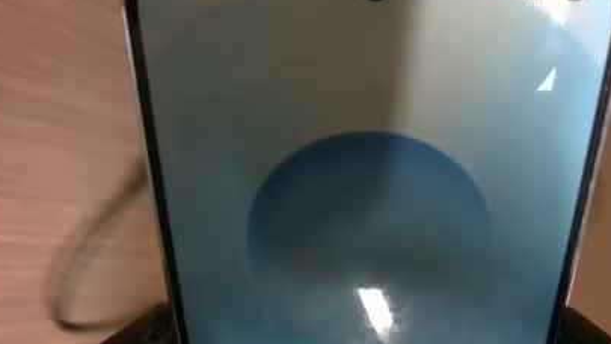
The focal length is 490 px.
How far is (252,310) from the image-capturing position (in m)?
0.092

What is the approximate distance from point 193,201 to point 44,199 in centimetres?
22.5

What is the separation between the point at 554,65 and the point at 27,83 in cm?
22.7

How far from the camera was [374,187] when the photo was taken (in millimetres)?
80

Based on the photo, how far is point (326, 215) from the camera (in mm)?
83

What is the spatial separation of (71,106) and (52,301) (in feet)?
0.482

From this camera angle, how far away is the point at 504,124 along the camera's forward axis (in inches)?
2.88

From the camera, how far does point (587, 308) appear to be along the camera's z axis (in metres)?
0.793

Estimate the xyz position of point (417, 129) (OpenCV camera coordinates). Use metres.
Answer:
(0.018, -0.007, 0.075)

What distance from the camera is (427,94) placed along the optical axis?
0.239ft

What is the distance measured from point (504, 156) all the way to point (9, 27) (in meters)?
0.210

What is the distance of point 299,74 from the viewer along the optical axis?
7.4 cm

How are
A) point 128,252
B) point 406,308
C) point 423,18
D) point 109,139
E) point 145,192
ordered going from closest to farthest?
point 423,18
point 406,308
point 109,139
point 145,192
point 128,252

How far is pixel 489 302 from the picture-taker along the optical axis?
0.282ft

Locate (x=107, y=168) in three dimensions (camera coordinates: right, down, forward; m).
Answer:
(-0.108, -0.002, 0.287)

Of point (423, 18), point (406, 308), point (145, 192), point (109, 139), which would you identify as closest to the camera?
point (423, 18)

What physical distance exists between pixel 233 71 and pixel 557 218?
0.058 metres

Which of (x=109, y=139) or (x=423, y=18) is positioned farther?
(x=109, y=139)

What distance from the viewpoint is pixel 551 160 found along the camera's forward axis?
7.4 cm

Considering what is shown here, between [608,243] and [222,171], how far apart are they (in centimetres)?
89.0

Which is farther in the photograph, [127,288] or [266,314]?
[127,288]

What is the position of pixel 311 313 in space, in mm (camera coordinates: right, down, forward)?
(1, 26, 91)

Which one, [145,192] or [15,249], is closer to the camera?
[15,249]
